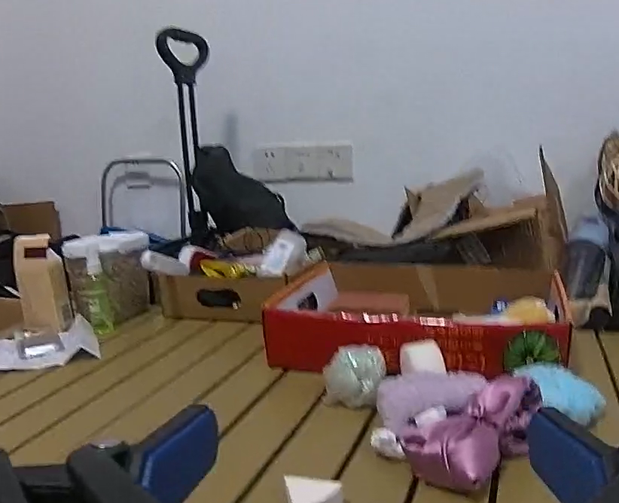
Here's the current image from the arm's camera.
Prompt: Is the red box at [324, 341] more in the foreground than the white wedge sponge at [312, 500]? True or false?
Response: False

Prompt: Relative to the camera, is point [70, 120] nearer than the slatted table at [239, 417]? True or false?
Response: False

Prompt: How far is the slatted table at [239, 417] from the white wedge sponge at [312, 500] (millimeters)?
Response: About 184 mm

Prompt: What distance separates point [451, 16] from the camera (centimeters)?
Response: About 120 cm

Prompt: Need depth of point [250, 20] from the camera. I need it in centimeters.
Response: About 137 cm

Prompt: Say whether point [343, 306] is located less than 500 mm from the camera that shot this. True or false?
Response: False

